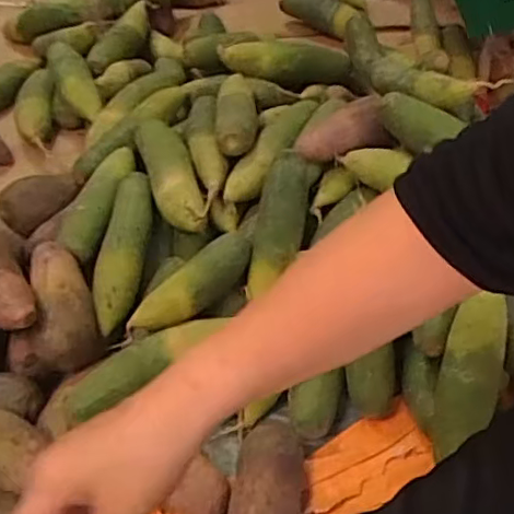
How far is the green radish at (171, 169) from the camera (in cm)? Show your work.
Opposite edges: (151, 119), (191, 232)
True size ≈ 15.5 cm
Size in pixels = √((191 - 151)² + (232 - 119)²) = 120 px
Focal length ≈ 650 px
Distance = focal length × true size / size in pixels = 650 × 15.5 / 120 = 84.0 cm
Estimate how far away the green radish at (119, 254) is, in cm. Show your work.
Opposite edges: (143, 173), (102, 336)
True size ≈ 20.3 cm
Size in pixels = √((143 - 102)² + (336 - 173)²) = 168 px
Distance = focal length × true size / size in pixels = 650 × 20.3 / 168 = 78.5 cm
